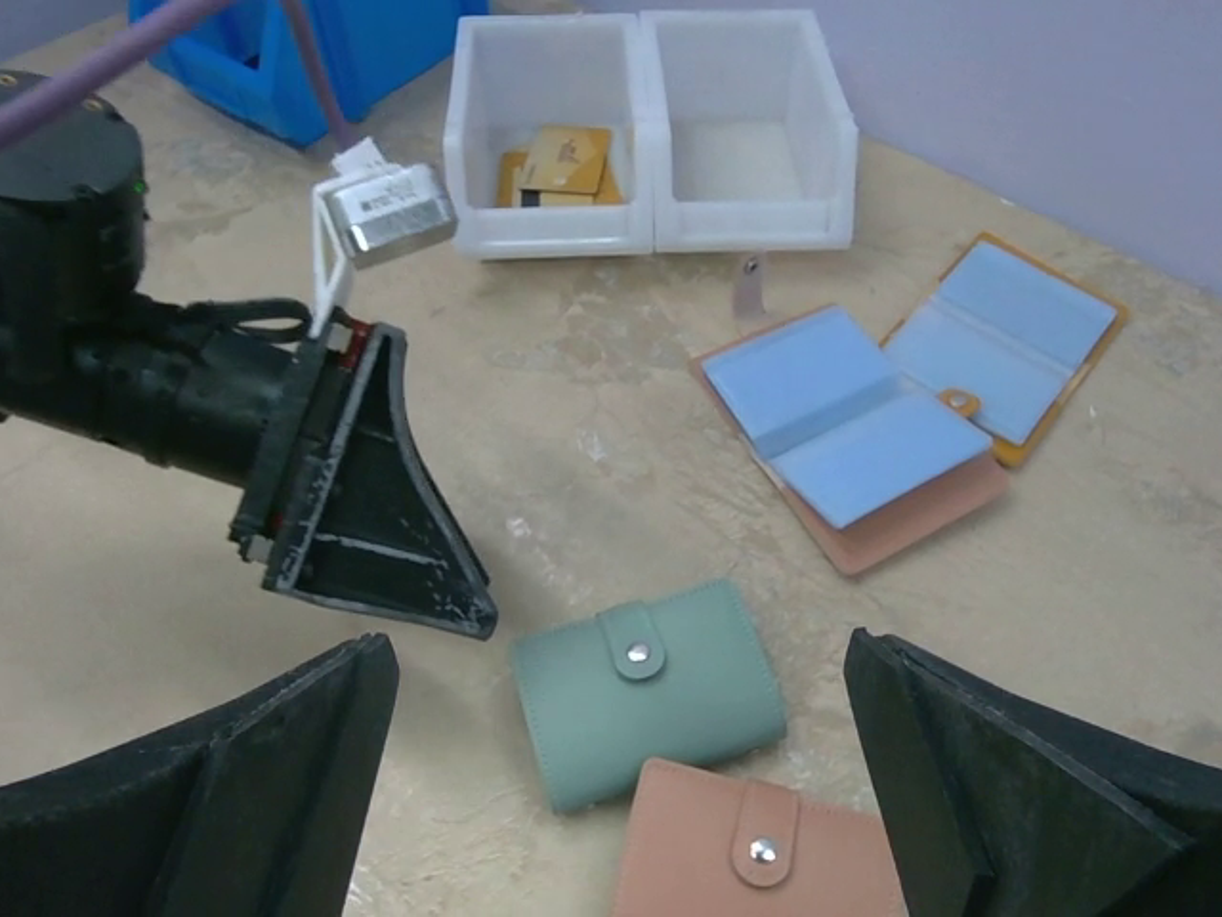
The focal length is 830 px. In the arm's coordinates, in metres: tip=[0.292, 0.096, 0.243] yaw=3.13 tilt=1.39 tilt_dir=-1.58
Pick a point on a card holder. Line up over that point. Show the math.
Card holder: pixel (650, 679)
Spot straight below the gripper: (621, 912)
Error right in the picture ≈ 0.013 m
Error up in the picture ≈ 0.083 m
Picture right, in the arm's axes = (cos(yaw), sin(yaw)) = (cos(3.13), sin(3.13)) = (-1.000, 0.012)
Picture up, in the arm's axes = (-sin(yaw), cos(yaw)) = (-0.012, -1.000)
Move = error right × picture right + error up × picture up = 0.013 × (-1.000, 0.012) + 0.083 × (-0.012, -1.000) = (-0.014, -0.083) m
Goal = tip + move = (0.292, 0.096) + (-0.014, -0.083) = (0.278, 0.013) m
Distance to move = √((-0.014)² + (-0.083)²) = 0.084 m
Lined up before the move (within 0.02 m)? 0.084 ≥ 0.02, so no
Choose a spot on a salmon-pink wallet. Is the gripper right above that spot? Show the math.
Salmon-pink wallet: pixel (739, 849)
Spot straight below the gripper: (621, 912)
Error right in the picture ≈ 0.045 m
Error up in the picture ≈ 0.016 m
Picture right, in the arm's axes = (cos(yaw), sin(yaw)) = (cos(3.13), sin(3.13)) = (-1.000, 0.012)
Picture up, in the arm's axes = (-sin(yaw), cos(yaw)) = (-0.012, -1.000)
Move = error right × picture right + error up × picture up = 0.045 × (-1.000, 0.012) + 0.016 × (-0.012, -1.000) = (-0.045, -0.015) m
Goal = tip + move = (0.292, 0.096) + (-0.045, -0.015) = (0.247, 0.081) m
Distance to move = √((-0.045)² + (-0.015)²) = 0.047 m
Lined up (within 0.02 m)? 0.047 ≥ 0.02, so no
